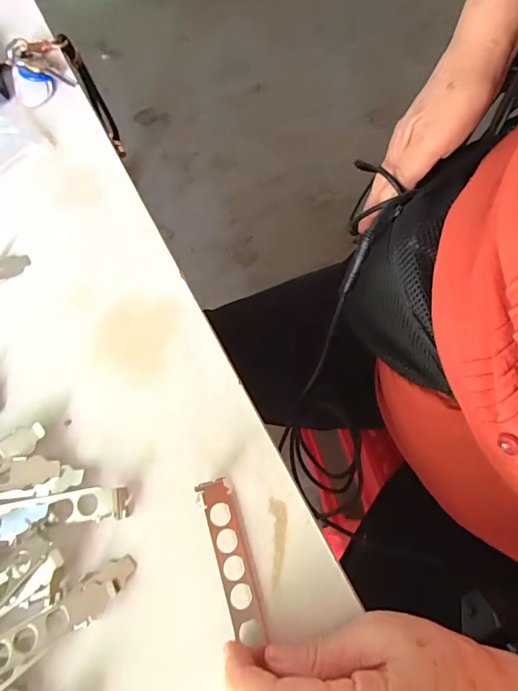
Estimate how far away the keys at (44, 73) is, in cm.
37.1
